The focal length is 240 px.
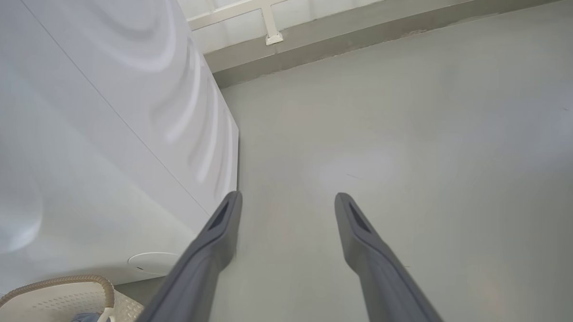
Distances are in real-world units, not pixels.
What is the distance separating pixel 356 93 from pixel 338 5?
0.509 m

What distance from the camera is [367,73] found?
2.521ft

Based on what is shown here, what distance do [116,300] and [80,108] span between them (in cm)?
29.4

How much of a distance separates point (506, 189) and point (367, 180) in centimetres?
23.8

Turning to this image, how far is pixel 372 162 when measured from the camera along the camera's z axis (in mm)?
532

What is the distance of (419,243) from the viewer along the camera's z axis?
0.397 meters

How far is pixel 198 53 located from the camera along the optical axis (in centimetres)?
53.0

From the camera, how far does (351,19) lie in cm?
91.4

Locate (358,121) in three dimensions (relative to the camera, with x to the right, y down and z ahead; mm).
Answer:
(192, -105, 631)

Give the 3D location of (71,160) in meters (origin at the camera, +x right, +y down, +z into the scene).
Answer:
(-0.212, -0.001, 0.220)

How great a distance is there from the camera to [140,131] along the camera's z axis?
0.911ft

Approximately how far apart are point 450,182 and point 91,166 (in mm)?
562

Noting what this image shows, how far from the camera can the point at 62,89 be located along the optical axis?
0.625ft

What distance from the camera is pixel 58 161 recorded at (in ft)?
0.720

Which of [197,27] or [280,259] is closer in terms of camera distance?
[280,259]

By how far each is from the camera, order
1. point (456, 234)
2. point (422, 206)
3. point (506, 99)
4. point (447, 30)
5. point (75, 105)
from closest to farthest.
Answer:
point (75, 105) < point (456, 234) < point (422, 206) < point (506, 99) < point (447, 30)

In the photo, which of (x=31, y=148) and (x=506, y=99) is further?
(x=506, y=99)
